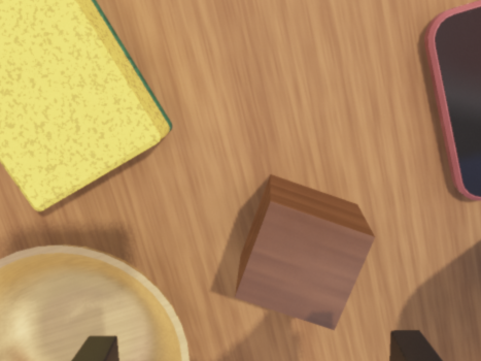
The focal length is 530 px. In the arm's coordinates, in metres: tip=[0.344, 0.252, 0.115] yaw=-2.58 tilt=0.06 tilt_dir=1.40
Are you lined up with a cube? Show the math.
Cube: at (303, 253)
Where the gripper would land: (258, 275)
Offset right in the picture ≈ 0.016 m
Offset up in the picture ≈ 0.009 m
Picture right, in the arm's axes = (cos(yaw), sin(yaw)) = (cos(-2.58), sin(-2.58)) = (-0.846, -0.533)
Picture up, in the arm's axes = (-sin(yaw), cos(yaw)) = (0.533, -0.846)
Move = offset right · picture right + offset up · picture up = 0.016 · (-0.846, -0.533) + 0.009 · (0.533, -0.846) = (-0.009, -0.016) m
Target = tip + move = (0.344, 0.252) + (-0.009, -0.016) = (0.335, 0.236) m
Length of the move = √((-0.009)² + (-0.016)²) = 0.018 m
Lined up (within 0.02 m)? 0.018 < 0.02, so yes
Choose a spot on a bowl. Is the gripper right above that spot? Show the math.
Bowl: at (49, 324)
Where the gripper would land: (258, 275)
Offset right in the picture ≈ -0.095 m
Offset up in the picture ≈ -0.040 m
Picture right, in the arm's axes = (cos(yaw), sin(yaw)) = (cos(-2.58), sin(-2.58)) = (-0.846, -0.533)
Picture up, in the arm's axes = (-sin(yaw), cos(yaw)) = (0.533, -0.846)
Move = offset right · picture right + offset up · picture up = -0.095 · (-0.846, -0.533) + (-0.040) · (0.533, -0.846) = (0.059, 0.084) m
Target = tip + move = (0.344, 0.252) + (0.059, 0.084) = (0.403, 0.336) m
Length of the move = √(0.059² + 0.084²) = 0.103 m
Lined up (within 0.02 m)? 0.103 ≥ 0.02, so no
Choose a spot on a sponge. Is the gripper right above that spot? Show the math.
Sponge: at (37, 65)
Where the gripper would land: (258, 275)
Offset right in the picture ≈ -0.076 m
Offset up in the picture ≈ 0.075 m
Picture right, in the arm's axes = (cos(yaw), sin(yaw)) = (cos(-2.58), sin(-2.58)) = (-0.846, -0.533)
Picture up, in the arm's axes = (-sin(yaw), cos(yaw)) = (0.533, -0.846)
Move = offset right · picture right + offset up · picture up = -0.076 · (-0.846, -0.533) + 0.075 · (0.533, -0.846) = (0.104, -0.023) m
Target = tip + move = (0.344, 0.252) + (0.104, -0.023) = (0.448, 0.229) m
Length of the move = √(0.104² + (-0.023)²) = 0.107 m
Lined up (within 0.02 m)? 0.107 ≥ 0.02, so no
